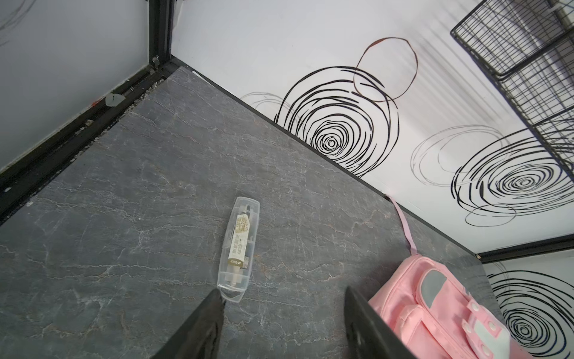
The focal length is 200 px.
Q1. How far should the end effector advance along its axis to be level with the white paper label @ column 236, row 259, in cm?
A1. 14.2

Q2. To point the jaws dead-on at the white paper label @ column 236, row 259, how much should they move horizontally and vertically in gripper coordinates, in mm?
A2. left 65, then down 126

